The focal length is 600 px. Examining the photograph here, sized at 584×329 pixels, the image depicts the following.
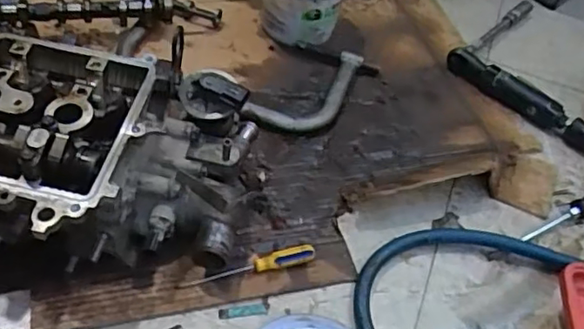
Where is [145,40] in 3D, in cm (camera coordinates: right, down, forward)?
(-19.2, -16.3, 76.6)

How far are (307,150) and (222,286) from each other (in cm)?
20.1

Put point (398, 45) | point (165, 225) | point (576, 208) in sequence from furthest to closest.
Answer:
point (398, 45) → point (576, 208) → point (165, 225)

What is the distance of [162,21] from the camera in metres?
0.751

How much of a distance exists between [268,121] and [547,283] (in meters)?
0.337

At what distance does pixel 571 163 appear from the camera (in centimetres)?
74.1

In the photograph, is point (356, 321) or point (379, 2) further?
point (379, 2)

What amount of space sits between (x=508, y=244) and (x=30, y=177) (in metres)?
0.466

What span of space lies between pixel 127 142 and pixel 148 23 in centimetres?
30.6

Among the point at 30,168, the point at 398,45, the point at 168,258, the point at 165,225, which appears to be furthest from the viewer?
the point at 398,45

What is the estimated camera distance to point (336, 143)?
0.702 metres

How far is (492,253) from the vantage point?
637 mm

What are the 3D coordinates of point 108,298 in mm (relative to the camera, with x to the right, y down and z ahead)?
(-165, 120, 534)

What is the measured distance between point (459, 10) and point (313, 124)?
1.284 feet

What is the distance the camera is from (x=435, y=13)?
36.14 inches

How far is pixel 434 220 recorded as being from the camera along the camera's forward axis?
661 mm

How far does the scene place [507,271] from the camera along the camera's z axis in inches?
24.83

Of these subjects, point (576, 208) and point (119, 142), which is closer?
point (119, 142)

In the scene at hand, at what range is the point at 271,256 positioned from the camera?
1.895 ft

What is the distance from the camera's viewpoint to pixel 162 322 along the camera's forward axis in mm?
536

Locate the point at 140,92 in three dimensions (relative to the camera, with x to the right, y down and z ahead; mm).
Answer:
(-138, -65, 534)

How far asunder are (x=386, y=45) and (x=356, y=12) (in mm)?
84

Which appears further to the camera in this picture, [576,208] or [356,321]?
[576,208]
